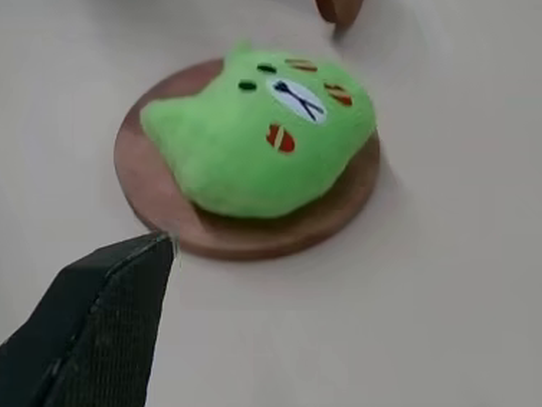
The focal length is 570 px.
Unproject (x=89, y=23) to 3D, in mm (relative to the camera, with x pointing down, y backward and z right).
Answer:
(-120, -383, -120)

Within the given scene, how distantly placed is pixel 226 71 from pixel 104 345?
22.0 centimetres

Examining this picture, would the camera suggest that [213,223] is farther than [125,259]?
Yes

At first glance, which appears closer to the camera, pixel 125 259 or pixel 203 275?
pixel 125 259

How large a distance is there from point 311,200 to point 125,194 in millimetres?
92

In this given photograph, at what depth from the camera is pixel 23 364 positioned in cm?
6.4

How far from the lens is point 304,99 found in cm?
25.6

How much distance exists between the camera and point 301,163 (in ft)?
0.82

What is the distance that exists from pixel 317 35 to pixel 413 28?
0.07m

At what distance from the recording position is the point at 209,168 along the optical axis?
25.0 centimetres

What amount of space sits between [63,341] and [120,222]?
8.79 inches

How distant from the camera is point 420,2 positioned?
15.70 inches

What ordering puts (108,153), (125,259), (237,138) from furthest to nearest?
(108,153)
(237,138)
(125,259)

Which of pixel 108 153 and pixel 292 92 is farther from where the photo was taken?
pixel 108 153

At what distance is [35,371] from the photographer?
62 millimetres

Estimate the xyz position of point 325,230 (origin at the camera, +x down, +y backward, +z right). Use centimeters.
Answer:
(1.3, -26.8, 2.6)

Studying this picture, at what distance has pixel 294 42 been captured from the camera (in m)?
0.37

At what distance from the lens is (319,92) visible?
10.29 inches

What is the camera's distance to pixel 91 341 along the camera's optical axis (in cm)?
6.9

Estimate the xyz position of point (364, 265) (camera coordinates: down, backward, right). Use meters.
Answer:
(0.029, -0.265, 0.044)

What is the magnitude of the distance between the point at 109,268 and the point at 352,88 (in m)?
0.21

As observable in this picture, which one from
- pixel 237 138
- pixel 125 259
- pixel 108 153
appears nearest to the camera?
pixel 125 259

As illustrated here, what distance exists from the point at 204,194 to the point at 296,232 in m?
0.05
